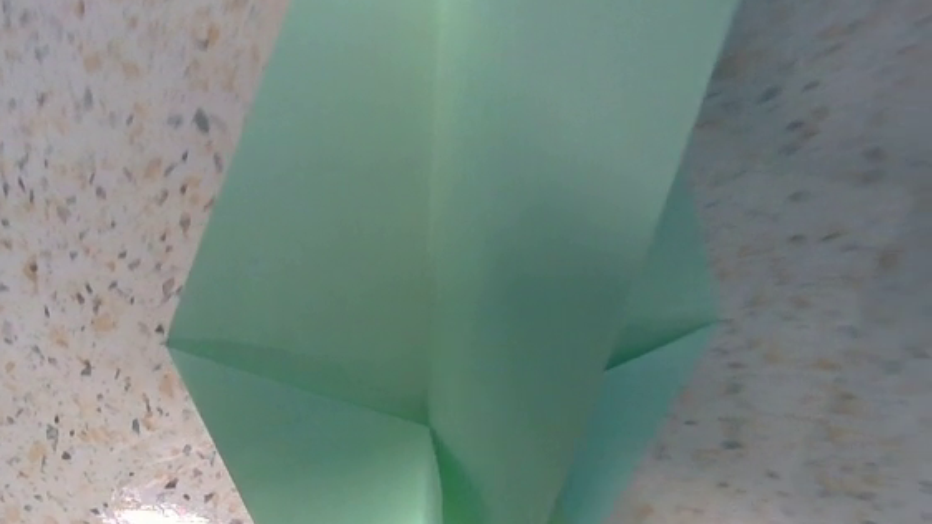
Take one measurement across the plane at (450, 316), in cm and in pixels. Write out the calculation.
Real size ~ 10.9 cm
Opposite edges: (184, 283), (699, 348)
Size in the image = sqrt((699 - 184)**2 + (348 - 283)**2) = 519 px
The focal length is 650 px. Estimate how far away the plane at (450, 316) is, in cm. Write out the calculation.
Distance = focal length * real size / size in the image = 650 * 10.9 / 519 = 13.7 cm
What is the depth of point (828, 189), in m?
0.124
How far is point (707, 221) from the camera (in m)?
0.128
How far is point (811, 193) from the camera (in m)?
0.125
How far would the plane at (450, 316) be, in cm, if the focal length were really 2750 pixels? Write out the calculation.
Distance = focal length * real size / size in the image = 2750 * 10.9 / 519 = 57.8 cm
